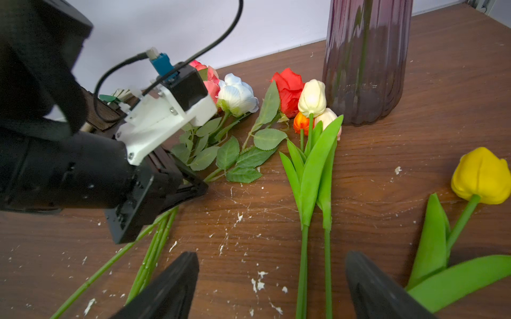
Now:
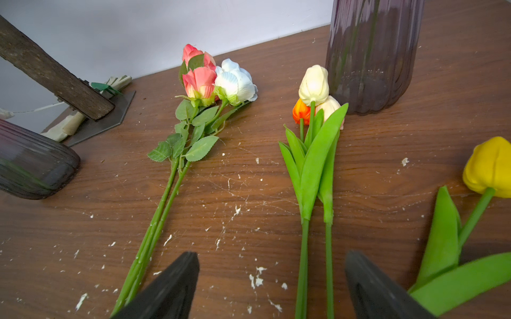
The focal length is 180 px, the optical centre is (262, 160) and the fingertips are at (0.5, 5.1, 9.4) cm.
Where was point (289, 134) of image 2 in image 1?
[290, 144]
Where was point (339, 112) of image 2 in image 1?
[335, 123]
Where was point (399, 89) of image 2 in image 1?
[391, 102]
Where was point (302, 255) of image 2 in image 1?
[302, 257]
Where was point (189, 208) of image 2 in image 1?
[193, 215]
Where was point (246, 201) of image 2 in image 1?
[248, 208]
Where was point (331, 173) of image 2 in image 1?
[330, 181]
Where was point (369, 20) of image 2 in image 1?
[360, 37]
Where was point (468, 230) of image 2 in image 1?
[456, 234]
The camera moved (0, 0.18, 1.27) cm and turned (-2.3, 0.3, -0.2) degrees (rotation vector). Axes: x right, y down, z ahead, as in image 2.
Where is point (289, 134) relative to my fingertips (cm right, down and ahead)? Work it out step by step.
Same point in image 1: (290, 144)
Lens distortion: small
Corrected for the turn = (290, 144) rotated by (2.3, -0.3, 0.2) degrees = (289, 137)
Shift in y = 137 - 134 = 3 px, too small to triangulate
Estimated depth ≈ 22.3 cm
Right of the camera ≈ 3.4 cm
Down from the camera ≈ -3.0 cm
Offset = (right, down, depth) - fingertips = (3.4, -3.0, 22.3) - (0.5, 5.1, 9.4) = (2.9, -8.1, 12.9) cm
If I closed now, would that point be between the fingertips? no
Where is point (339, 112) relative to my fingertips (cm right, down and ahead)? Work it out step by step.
Same point in image 1: (335, 123)
Lens distortion: small
Corrected for the turn = (335, 123) rotated by (2.3, -0.3, 0.2) degrees = (335, 116)
Shift in x = 335 - 339 = -4 px, too small to triangulate
Estimated depth ≈ 18.5 cm
Right of the camera ≈ 7.9 cm
Down from the camera ≈ -4.6 cm
Offset = (right, down, depth) - fingertips = (7.9, -4.6, 18.5) - (0.5, 5.1, 9.4) = (7.4, -9.7, 9.1) cm
If I closed now, would that point be between the fingertips? no
